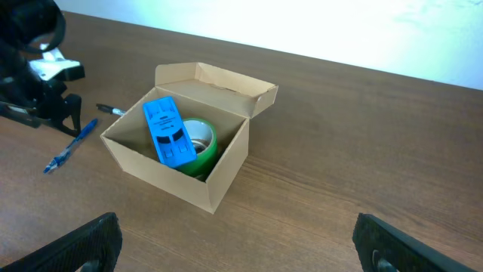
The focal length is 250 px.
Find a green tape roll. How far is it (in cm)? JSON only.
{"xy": [201, 132], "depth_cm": 43.1}
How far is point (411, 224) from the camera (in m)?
0.39
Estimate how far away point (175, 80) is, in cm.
50.1
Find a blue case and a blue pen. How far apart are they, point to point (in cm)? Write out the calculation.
Blue case: pixel (173, 144), depth ~ 37.5 cm
Blue pen: pixel (59, 159), depth ~ 46.3 cm
Gap in the image plane ~ 24.6 cm
Depth gap = 46.3 - 37.5 = 8.8 cm
Straight-line distance = sqrt(gap in the image plane**2 + depth gap**2) = sqrt(24.6**2 + 8.8**2) = 26.1 cm
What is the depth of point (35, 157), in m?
0.47
